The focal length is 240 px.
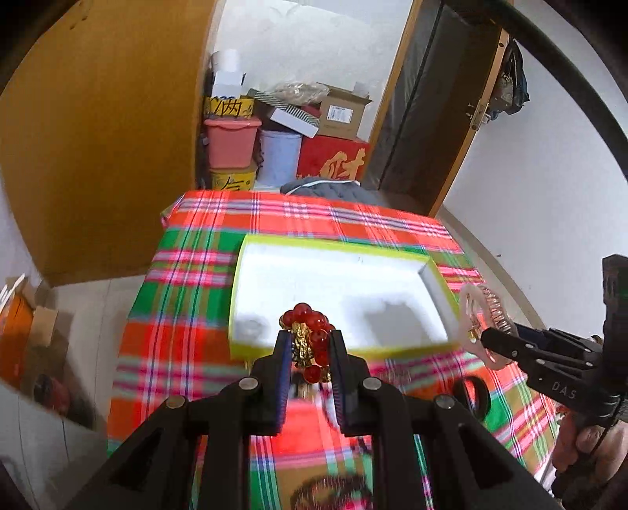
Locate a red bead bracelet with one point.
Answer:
(310,334)

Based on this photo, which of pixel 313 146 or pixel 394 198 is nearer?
pixel 313 146

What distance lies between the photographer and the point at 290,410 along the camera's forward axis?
7.32 inches

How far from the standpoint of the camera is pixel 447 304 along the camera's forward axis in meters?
0.299

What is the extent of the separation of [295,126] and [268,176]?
261 millimetres

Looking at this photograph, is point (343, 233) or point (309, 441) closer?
point (309, 441)

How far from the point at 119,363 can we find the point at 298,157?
1051mm

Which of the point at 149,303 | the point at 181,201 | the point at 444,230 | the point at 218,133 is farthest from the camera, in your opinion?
the point at 218,133

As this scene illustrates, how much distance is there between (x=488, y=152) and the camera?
4.384 ft

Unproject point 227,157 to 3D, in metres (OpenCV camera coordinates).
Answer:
(-0.331, -0.459, 0.830)

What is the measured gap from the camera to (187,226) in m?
0.325

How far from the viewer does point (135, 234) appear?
2.177 feet

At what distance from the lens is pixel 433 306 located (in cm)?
31.7

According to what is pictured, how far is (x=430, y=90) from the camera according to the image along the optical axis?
4.252 ft

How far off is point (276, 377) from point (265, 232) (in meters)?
0.297

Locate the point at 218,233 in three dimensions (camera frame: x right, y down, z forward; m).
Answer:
(-0.134, -0.059, 0.328)

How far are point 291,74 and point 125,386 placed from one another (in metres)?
1.228

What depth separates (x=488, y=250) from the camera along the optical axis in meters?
1.528
